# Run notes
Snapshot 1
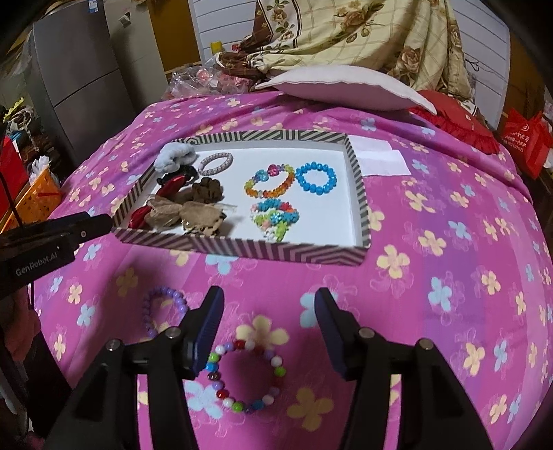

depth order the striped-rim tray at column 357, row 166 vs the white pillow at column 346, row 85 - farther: the white pillow
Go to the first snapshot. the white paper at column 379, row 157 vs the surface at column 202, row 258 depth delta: 9.3 cm
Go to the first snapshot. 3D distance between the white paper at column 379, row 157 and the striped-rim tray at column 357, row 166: 10.1 cm
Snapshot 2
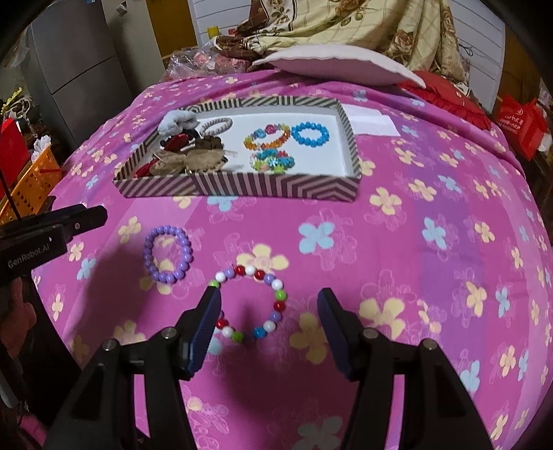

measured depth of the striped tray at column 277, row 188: 22.4 cm
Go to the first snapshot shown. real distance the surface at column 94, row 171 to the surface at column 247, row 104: 49.8 cm
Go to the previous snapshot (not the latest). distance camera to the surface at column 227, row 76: 74.9 cm
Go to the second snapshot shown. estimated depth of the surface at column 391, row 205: 22.2 cm
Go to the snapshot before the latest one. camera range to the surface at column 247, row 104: 52.2 cm
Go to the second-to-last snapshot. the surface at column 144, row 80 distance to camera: 115.3 cm
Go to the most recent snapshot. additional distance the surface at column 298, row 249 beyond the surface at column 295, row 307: 3.2 cm
